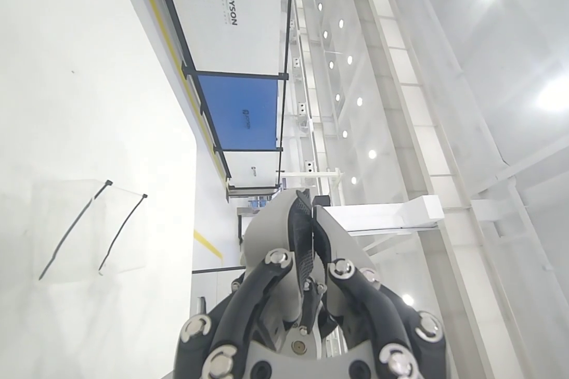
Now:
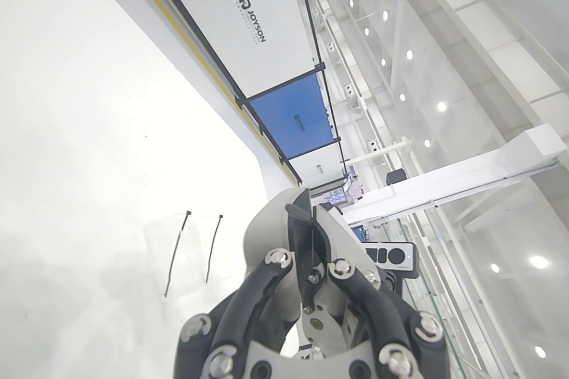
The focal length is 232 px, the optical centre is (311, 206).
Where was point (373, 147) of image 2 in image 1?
[309, 167]
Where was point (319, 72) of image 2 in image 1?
[281, 80]
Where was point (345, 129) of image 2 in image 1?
[288, 141]
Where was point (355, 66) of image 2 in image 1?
[313, 90]
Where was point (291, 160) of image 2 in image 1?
[225, 152]
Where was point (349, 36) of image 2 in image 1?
[315, 61]
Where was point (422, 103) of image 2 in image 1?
[358, 145]
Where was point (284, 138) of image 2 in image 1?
[225, 127]
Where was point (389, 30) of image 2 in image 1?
[349, 73]
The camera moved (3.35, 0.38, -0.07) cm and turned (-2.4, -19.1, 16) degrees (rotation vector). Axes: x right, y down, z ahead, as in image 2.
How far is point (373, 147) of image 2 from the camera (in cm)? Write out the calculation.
Match in image 1: (309, 167)
Lens distortion: small
Without the rotation = (309, 167) rotated by (2.4, 19.1, -16) degrees = (375, 146)
Parallax in x = 375 - 373 = 2 px, too small to triangulate
Depth by eye: about 503.2 cm
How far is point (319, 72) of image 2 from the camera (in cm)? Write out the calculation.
Match in image 1: (281, 80)
Lens distortion: small
Without the rotation = (281, 80) rotated by (2.4, 19.1, -16) degrees = (323, 71)
Parallax in x = 323 - 319 = 4 px, too small to triangulate
Depth by eye: about 253.5 cm
